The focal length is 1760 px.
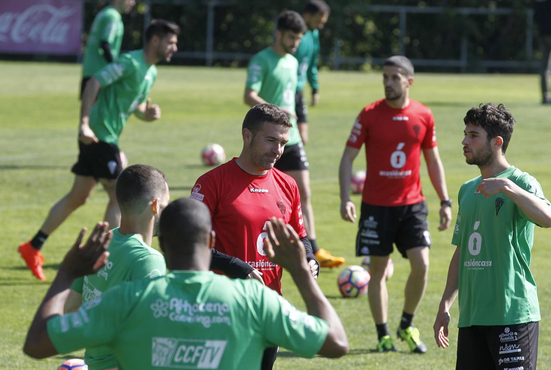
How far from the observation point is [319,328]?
6734 mm

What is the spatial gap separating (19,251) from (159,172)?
9835 millimetres

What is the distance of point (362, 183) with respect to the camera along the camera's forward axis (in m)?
29.1

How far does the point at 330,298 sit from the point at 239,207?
25.1ft

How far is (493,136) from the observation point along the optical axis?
1020 cm

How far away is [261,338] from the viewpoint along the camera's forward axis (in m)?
6.63

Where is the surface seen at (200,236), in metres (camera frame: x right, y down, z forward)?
(-0.29, 0.20, 6.73)

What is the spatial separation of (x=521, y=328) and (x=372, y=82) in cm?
5970

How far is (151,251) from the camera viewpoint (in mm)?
8727

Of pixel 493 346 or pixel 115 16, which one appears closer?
pixel 493 346

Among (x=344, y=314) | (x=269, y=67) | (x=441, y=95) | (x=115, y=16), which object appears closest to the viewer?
(x=344, y=314)

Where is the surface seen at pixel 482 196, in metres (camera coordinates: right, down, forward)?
(1.20, 0.07, 10.27)

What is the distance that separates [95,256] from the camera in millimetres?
6777

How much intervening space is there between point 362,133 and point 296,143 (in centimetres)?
519

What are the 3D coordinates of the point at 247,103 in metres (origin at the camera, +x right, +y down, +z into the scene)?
(-0.33, -0.94, 20.39)

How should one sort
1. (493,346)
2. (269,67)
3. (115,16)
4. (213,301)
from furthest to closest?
(115,16)
(269,67)
(493,346)
(213,301)

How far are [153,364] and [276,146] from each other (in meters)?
3.91

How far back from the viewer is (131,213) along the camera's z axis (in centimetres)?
904

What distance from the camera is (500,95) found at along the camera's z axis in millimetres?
58875

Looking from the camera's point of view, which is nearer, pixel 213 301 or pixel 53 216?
pixel 213 301

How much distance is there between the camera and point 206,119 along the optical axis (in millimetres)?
46000

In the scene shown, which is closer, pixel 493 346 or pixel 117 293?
pixel 117 293

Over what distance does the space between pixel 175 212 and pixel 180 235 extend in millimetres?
147
